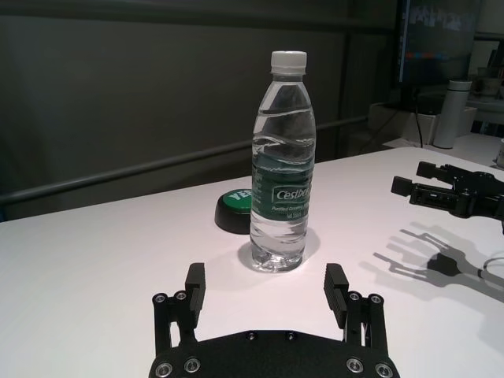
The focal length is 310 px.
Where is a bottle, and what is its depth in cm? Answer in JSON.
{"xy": [283, 165], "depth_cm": 29.7}
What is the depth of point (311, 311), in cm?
29.4
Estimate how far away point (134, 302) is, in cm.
30.2
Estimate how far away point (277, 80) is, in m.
0.282
